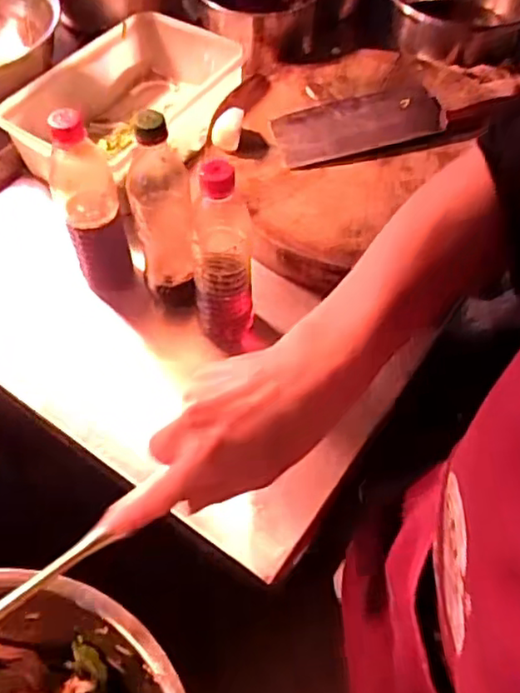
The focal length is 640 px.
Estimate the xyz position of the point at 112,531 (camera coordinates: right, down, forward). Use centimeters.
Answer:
(-8.8, 11.0, 38.7)

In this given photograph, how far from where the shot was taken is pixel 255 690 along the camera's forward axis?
4.142ft

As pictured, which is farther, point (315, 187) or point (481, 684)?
point (315, 187)

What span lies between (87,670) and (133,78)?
802 mm

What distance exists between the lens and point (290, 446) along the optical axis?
0.361 metres

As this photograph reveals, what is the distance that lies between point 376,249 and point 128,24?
69.4cm

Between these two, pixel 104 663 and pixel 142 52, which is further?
pixel 142 52

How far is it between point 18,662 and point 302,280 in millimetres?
473

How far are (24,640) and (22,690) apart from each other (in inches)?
1.28

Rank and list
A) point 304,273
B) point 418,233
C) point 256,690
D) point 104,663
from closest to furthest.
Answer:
point 418,233
point 104,663
point 304,273
point 256,690

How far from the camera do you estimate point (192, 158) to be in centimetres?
88.6

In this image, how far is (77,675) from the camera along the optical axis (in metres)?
0.462

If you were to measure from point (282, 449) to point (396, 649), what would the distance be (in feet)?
1.179

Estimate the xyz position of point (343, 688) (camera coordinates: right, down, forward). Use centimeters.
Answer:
(16.4, 67.2, 127.7)

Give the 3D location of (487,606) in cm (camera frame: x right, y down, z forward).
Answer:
(9.7, 11.0, 27.2)

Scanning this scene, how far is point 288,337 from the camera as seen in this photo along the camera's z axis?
37.8 centimetres

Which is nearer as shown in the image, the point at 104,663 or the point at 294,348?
the point at 294,348

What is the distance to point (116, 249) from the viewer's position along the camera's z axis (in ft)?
2.504

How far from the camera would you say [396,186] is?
80.1cm

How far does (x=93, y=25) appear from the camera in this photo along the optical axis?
97.8cm

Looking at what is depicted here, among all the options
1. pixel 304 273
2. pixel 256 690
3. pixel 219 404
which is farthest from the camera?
pixel 256 690

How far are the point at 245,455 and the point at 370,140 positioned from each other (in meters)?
0.603

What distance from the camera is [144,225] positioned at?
0.668 metres
